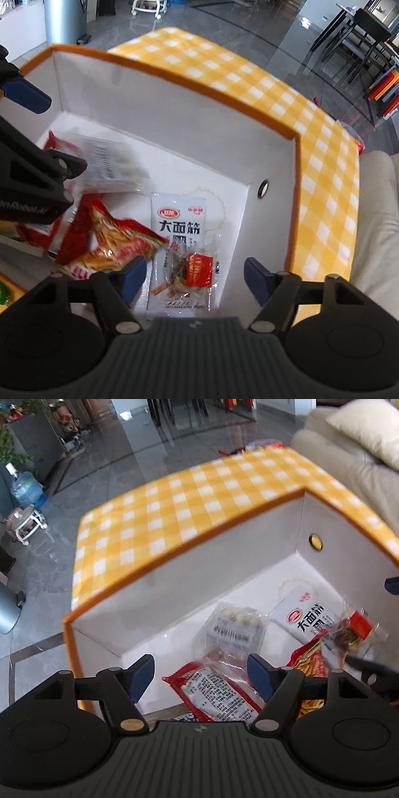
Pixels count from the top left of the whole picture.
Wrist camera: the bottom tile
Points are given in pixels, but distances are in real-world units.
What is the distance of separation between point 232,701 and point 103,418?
18.299ft

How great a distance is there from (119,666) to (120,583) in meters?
0.121

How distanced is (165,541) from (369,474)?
1.877 feet

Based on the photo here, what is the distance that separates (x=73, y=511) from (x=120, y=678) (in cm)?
164.2

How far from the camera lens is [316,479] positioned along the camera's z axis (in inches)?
15.52

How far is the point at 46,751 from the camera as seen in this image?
0.131 feet

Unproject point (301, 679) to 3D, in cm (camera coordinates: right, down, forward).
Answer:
(4.4, 3.5, 8.7)

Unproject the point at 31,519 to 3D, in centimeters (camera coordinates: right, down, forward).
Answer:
(-124.3, -59.5, 129.6)

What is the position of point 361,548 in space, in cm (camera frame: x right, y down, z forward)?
(16.6, -5.2, 18.9)

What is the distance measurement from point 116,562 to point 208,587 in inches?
7.55

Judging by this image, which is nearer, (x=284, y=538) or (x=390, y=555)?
(x=390, y=555)

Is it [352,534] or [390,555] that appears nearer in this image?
[390,555]

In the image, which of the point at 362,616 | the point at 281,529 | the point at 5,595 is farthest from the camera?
the point at 5,595

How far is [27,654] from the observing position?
32.01 inches

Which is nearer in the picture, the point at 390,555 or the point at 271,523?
the point at 390,555

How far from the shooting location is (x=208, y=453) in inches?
55.13

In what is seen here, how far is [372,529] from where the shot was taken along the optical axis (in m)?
0.305

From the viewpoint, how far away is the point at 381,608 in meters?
0.194

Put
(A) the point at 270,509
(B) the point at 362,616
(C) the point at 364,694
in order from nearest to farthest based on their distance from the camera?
(C) the point at 364,694 < (B) the point at 362,616 < (A) the point at 270,509

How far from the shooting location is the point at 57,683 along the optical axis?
7.8 centimetres

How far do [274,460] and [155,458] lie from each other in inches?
55.76

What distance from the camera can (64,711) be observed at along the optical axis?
5.9 cm

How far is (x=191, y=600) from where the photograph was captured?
0.267 meters
